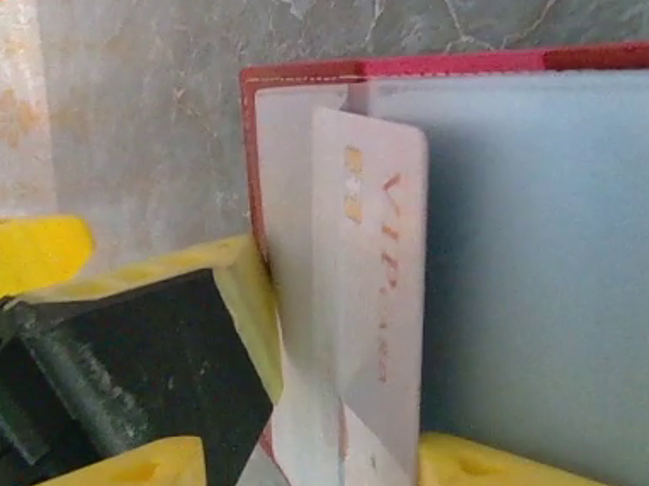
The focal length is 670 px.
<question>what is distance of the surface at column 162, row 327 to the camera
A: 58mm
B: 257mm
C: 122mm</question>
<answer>C</answer>
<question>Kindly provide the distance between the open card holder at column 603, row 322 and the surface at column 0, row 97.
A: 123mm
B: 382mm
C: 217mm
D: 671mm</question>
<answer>D</answer>
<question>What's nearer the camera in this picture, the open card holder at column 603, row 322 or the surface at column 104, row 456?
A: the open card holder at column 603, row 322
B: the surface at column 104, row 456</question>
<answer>A</answer>
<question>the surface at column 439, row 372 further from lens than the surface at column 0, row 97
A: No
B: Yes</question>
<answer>A</answer>
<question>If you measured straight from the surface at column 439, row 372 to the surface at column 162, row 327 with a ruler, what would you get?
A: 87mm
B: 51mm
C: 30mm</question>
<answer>B</answer>
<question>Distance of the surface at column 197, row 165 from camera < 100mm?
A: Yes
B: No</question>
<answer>B</answer>
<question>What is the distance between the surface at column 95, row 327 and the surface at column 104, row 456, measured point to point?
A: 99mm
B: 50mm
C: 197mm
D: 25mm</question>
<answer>D</answer>
